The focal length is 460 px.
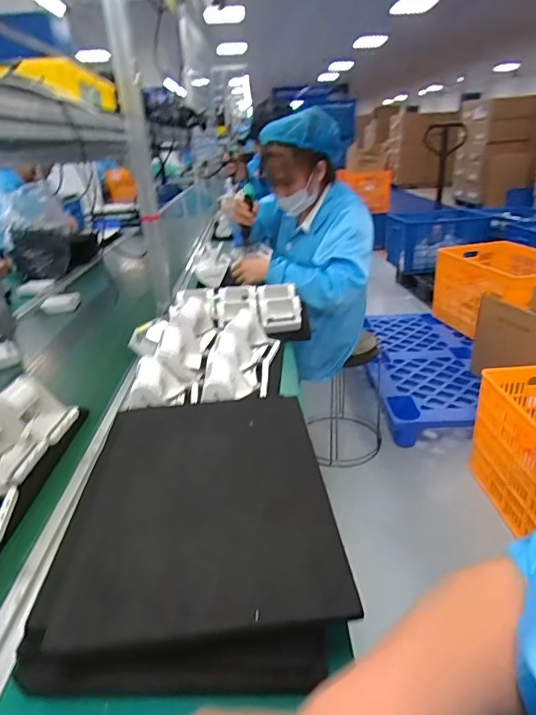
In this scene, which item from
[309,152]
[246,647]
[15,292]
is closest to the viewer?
[246,647]

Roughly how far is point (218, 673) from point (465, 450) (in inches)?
68.60

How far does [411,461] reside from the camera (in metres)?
1.863

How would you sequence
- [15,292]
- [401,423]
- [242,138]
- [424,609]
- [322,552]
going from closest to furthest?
[424,609]
[322,552]
[15,292]
[401,423]
[242,138]

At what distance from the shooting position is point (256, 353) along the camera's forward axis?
90.6cm

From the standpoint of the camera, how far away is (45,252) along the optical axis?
1.725 meters

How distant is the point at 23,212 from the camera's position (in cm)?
175.3

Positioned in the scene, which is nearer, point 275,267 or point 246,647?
point 246,647

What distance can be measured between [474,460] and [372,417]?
1.803ft

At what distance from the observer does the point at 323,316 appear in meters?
1.491

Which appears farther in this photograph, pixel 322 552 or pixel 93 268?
pixel 93 268

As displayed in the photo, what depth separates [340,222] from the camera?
135.4 cm

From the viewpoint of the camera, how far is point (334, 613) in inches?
14.29

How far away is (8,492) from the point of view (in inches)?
23.50

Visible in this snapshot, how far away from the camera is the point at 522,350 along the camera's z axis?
72.13 inches

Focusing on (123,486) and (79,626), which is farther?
(123,486)

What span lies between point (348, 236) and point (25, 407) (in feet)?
3.200

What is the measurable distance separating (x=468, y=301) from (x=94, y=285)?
6.578ft

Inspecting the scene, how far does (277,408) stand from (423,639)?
0.379 metres

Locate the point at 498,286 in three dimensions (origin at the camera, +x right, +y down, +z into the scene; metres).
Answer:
(1.298, -0.399, 2.599)

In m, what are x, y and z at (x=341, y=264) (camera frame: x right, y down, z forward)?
(0.212, -0.269, 1.340)

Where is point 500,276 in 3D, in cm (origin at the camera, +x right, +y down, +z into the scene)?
(129.5, -45.1, 256.8)

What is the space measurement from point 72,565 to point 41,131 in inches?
23.65
